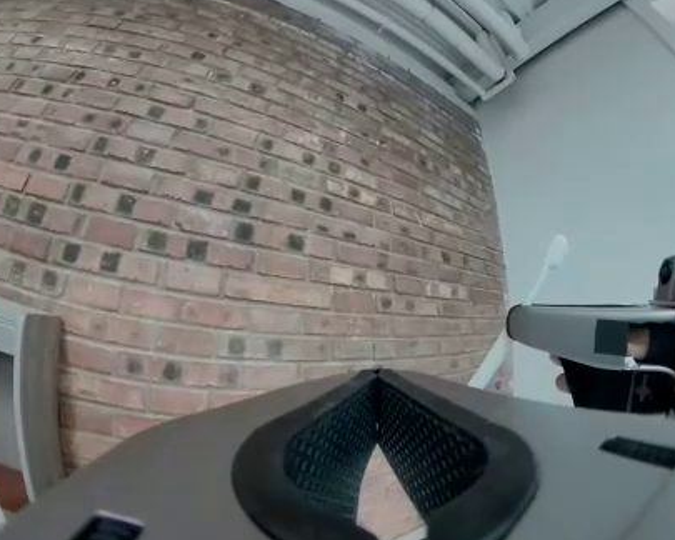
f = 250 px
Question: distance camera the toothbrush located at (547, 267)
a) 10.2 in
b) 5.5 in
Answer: b)

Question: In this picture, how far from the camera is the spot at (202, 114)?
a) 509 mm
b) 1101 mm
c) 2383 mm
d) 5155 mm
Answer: a)

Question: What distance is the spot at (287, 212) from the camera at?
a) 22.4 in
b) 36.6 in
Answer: a)

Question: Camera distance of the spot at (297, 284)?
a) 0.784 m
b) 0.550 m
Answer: b)

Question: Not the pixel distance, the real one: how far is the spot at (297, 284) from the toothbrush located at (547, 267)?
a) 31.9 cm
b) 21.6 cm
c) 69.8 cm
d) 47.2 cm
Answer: d)

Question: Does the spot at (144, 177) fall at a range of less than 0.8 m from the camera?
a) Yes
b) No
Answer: a)

